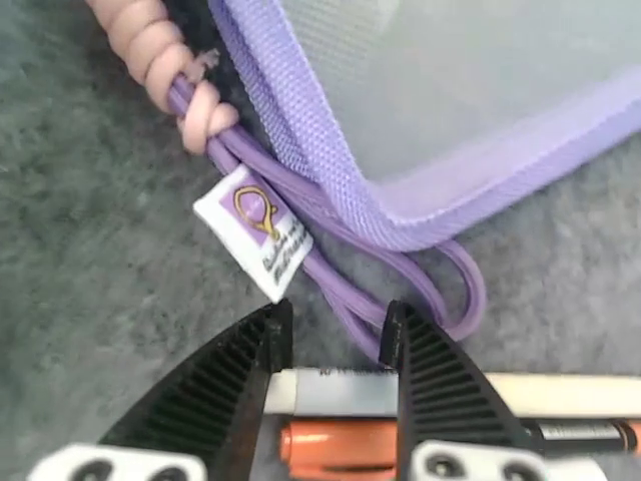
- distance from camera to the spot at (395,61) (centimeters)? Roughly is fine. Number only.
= 13
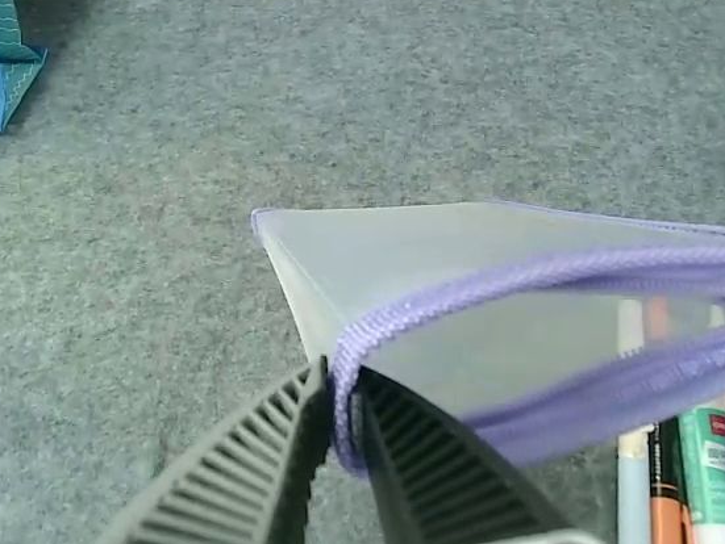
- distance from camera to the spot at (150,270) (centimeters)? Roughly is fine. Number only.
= 32
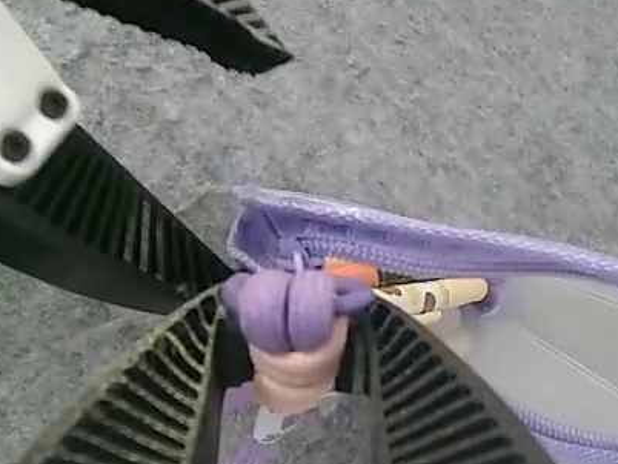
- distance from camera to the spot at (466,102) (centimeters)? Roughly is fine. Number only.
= 40
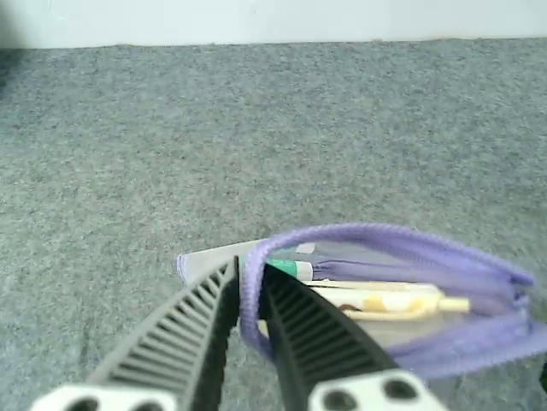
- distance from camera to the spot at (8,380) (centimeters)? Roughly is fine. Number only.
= 27
